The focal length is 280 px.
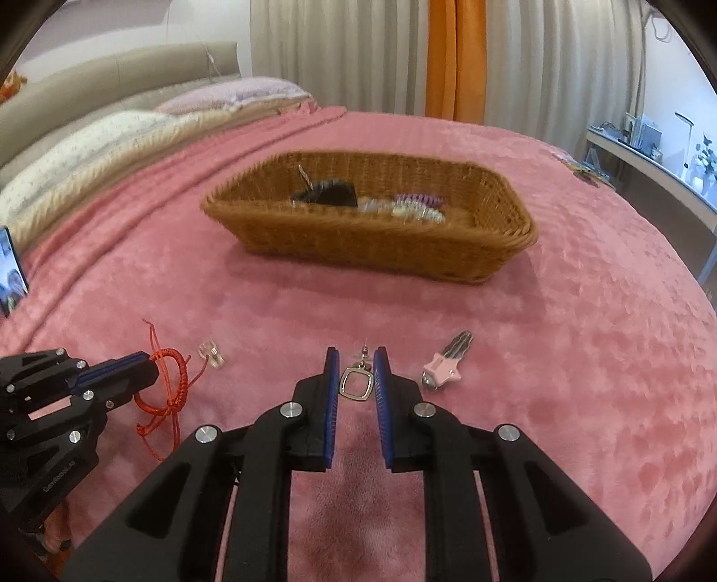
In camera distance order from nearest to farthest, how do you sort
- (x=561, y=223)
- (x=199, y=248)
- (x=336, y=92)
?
(x=199, y=248), (x=561, y=223), (x=336, y=92)

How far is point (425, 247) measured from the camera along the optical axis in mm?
190

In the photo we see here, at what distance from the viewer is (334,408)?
0.084 m

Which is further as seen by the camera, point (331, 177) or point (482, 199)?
point (331, 177)

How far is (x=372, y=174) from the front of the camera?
323 mm

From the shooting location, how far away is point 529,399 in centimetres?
13.7

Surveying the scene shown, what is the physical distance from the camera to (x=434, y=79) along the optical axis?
143.5 cm

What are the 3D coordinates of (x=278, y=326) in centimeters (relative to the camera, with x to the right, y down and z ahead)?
(-5.6, 2.5, 18.8)

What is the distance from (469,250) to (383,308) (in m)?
0.074

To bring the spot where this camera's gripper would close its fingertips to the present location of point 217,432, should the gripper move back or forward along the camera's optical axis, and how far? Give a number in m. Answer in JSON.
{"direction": "back", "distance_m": 0.063}

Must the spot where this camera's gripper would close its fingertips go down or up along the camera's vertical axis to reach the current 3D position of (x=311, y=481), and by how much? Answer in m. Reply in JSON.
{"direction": "down", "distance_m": 0.057}

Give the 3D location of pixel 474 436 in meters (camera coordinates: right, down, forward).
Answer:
(0.036, 0.044, 0.070)

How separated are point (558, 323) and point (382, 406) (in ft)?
0.601

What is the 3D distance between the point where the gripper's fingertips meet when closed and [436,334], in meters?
0.075

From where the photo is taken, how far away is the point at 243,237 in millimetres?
236

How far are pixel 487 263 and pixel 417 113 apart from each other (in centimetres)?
192.8

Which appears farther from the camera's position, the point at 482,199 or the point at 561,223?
the point at 561,223

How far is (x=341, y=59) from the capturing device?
1.473 metres

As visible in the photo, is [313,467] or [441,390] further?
[441,390]

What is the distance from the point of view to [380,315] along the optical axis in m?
0.195

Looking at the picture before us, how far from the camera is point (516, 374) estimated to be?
15.2 centimetres

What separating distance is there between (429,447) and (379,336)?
115mm

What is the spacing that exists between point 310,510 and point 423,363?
108mm

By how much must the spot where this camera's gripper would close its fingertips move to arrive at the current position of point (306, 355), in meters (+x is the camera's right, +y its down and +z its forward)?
(-0.033, 0.004, 0.040)

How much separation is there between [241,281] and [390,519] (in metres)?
0.208

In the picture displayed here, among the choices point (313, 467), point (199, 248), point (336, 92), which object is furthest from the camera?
point (336, 92)

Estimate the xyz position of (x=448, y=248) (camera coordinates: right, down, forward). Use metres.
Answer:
(0.064, -0.030, 0.184)
